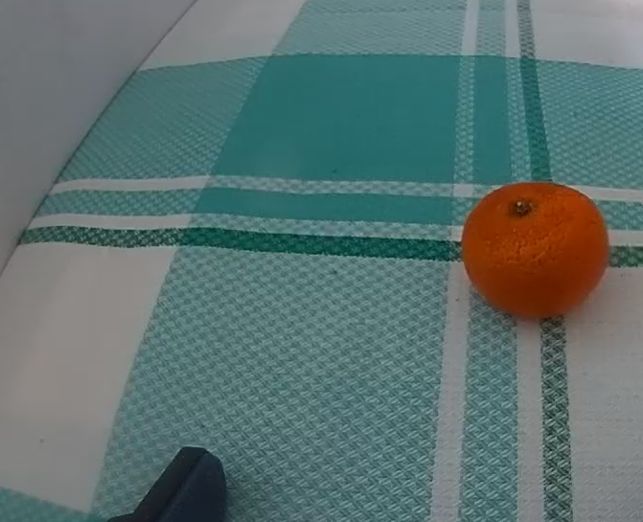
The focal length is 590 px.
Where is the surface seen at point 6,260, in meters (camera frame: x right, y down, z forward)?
(-0.107, -0.002, 0.178)

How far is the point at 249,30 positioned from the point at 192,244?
0.425 ft

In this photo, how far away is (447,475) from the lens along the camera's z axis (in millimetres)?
111

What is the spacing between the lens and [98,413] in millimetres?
135

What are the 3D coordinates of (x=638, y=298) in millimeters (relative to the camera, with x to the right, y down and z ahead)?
(76, 9, 128)

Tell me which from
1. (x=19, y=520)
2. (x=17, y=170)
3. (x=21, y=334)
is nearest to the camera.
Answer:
(x=19, y=520)

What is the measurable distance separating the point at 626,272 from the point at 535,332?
0.101 feet

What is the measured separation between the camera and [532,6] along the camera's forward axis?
0.23 meters

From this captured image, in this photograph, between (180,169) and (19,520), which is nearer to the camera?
(19,520)

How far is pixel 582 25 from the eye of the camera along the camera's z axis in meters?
0.22

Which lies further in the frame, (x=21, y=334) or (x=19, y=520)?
(x=21, y=334)

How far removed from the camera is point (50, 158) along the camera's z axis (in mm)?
198

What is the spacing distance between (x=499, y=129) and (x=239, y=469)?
12.6 cm

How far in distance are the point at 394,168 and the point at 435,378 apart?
7.1 cm

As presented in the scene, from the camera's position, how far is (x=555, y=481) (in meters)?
0.10

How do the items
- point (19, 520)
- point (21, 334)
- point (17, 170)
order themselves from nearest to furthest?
point (19, 520), point (21, 334), point (17, 170)

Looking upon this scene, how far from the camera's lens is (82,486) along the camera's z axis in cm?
12.3

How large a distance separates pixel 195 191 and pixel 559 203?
10.9cm

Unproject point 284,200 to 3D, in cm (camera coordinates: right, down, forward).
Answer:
(-1.1, -1.7, 17.1)

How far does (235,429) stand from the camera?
126 millimetres

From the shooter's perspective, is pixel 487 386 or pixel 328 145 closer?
pixel 487 386

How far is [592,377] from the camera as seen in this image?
0.12 meters

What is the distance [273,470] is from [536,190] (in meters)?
0.08
